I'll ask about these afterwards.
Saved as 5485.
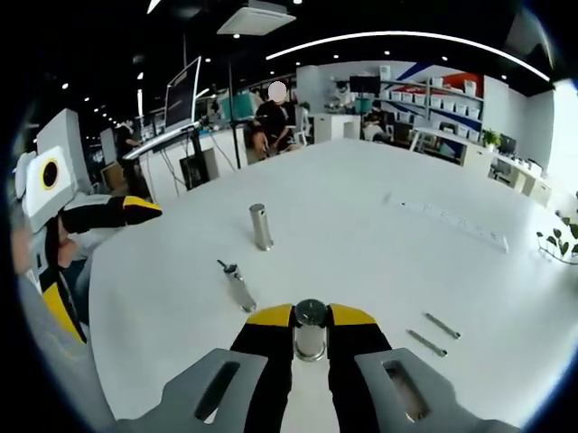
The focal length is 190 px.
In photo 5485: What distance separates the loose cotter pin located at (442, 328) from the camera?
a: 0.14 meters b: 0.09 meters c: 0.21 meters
a
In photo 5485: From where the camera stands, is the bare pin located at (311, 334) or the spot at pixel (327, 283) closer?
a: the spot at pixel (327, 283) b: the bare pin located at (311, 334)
b
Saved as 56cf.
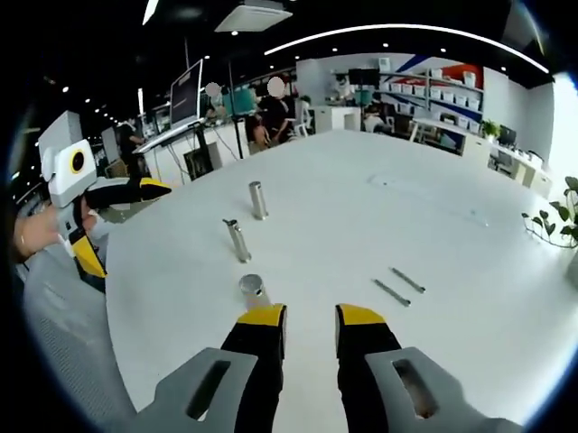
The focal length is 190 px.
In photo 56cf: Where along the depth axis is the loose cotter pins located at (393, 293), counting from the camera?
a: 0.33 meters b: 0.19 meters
b
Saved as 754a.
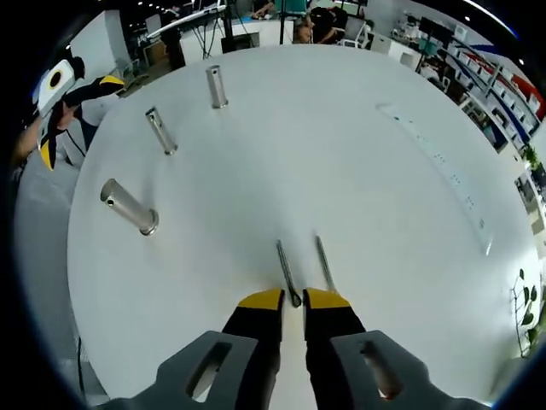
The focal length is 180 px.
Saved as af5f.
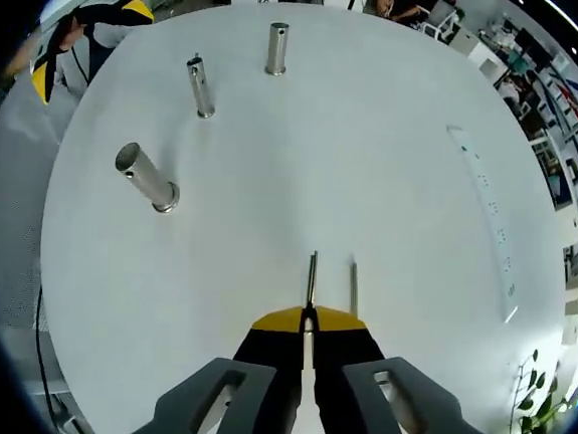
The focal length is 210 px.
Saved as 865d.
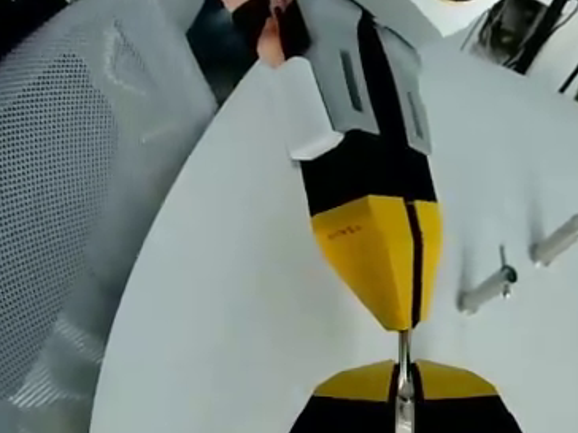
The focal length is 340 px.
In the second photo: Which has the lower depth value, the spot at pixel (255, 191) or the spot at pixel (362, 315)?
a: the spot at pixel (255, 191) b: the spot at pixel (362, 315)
b
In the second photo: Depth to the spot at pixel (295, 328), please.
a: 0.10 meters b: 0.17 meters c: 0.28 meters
b
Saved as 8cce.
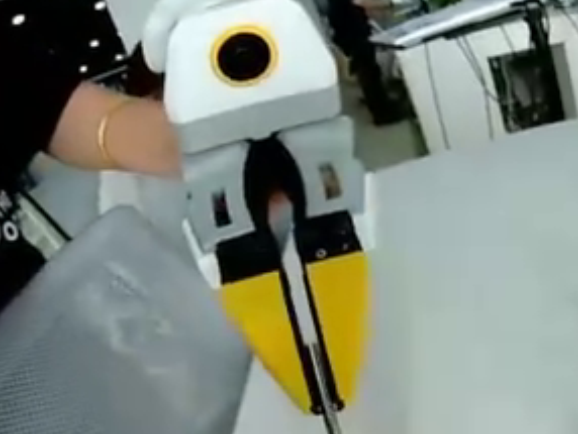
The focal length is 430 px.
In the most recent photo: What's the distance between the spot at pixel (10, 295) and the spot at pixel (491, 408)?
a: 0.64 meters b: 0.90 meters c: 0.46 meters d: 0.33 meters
d
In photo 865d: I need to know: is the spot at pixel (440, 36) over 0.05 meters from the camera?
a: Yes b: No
a
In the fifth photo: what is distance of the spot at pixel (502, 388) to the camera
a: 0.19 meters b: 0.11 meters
a
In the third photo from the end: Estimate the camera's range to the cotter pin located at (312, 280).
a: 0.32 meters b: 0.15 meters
b
